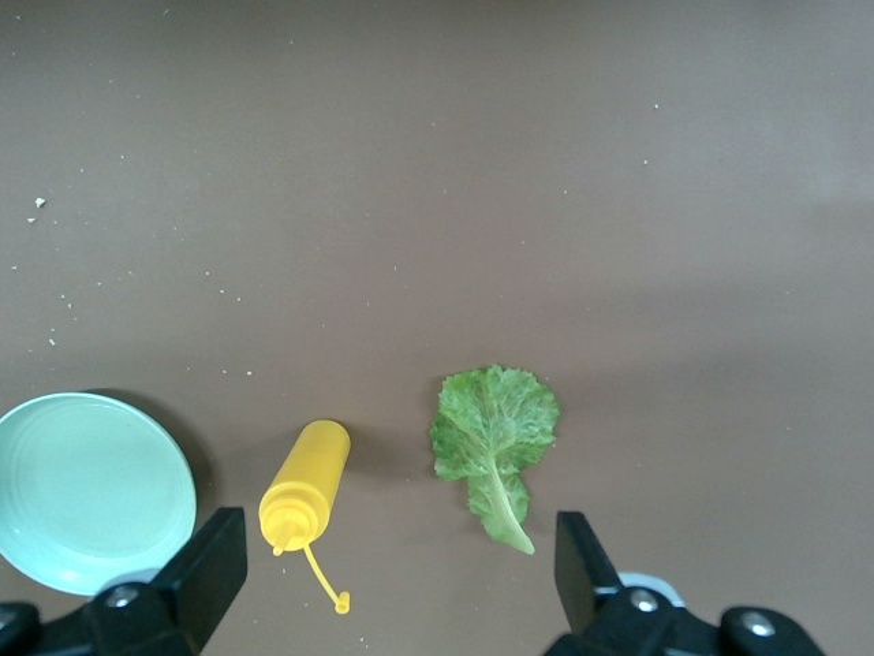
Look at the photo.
- sideways alignment to the lettuce: Right 6 centimeters
- forward gap from fingertips along the tool axis to the lettuce: 31 centimeters
- required lateral move for the bottle: Left
